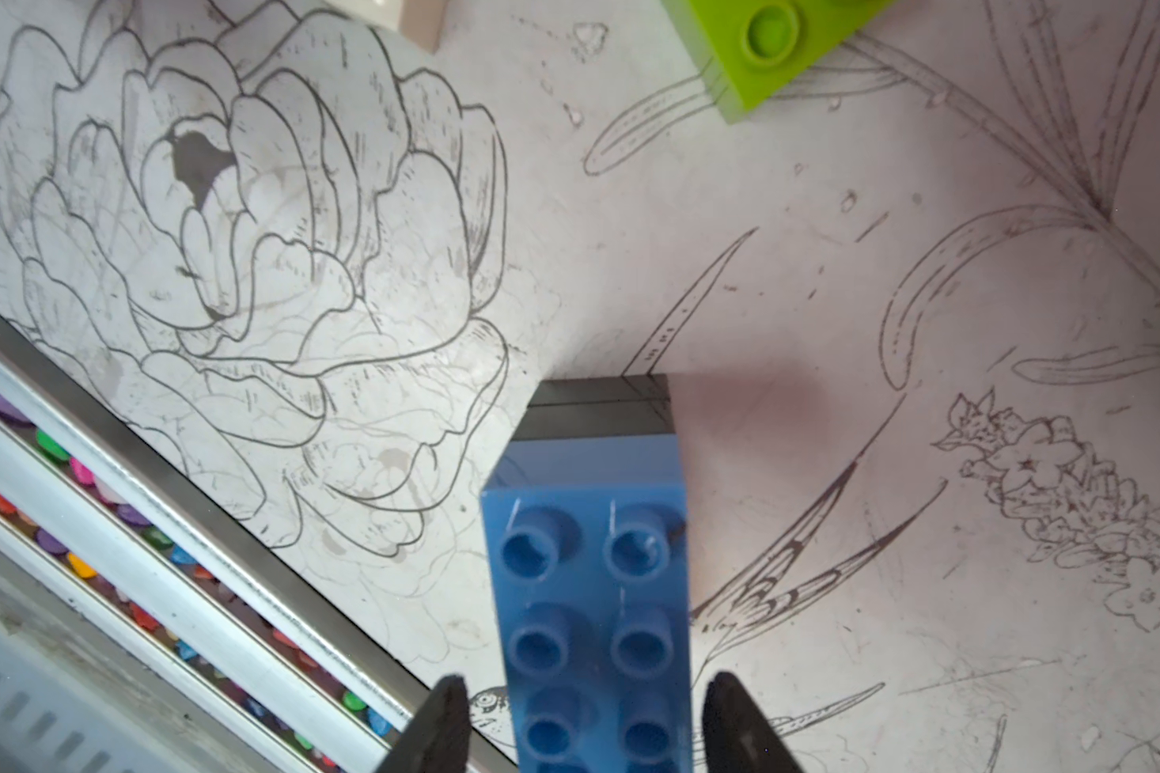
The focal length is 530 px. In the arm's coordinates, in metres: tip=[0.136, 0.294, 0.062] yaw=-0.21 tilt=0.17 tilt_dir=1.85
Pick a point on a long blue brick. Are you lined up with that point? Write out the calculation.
Long blue brick: at (590, 594)
Going straight down, the gripper lands at: (588, 707)
Gap right in the image ~ 0.000 m
Gap up in the image ~ 0.027 m
Image right, in the arm's axes = (cos(yaw), sin(yaw)) = (cos(-0.21), sin(-0.21)) = (0.978, -0.208)
Image up, in the arm's axes = (-sin(yaw), cos(yaw)) = (0.208, 0.978)
Move = gap right * image right + gap up * image up = 0.000 * (0.978, -0.208) + 0.027 * (0.208, 0.978) = (0.006, 0.026) m
Goal = tip + move = (0.136, 0.294) + (0.006, 0.026) = (0.142, 0.320) m
Length of the move = sqrt(0.006**2 + 0.026**2) = 0.027 m
Lined up (within 0.02 m)? 0.027 >= 0.02, so no
